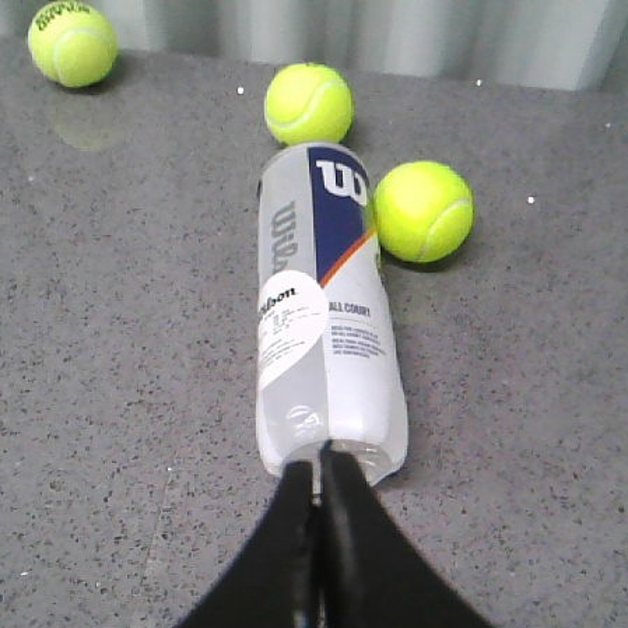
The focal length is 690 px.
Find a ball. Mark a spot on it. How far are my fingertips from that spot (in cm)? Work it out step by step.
Where the fingertips would meet: at (326, 508), depth ~ 11.7 cm
Ball: at (72, 41), depth ~ 53.6 cm
Ahead = object depth - fingertip depth = 53.6 - 11.7 = 41.9 cm
Right of the fingertips ~ -18.6 cm
Down from the fingertips ~ -24.7 cm
Distance = sqrt(ahead**2 + right**2 + down**2) = sqrt(41.9**2 + (-18.6)**2 + (-24.7)**2) = 52.1 cm
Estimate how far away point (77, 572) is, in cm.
32.2
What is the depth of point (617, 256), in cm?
48.3
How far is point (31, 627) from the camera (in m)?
0.306
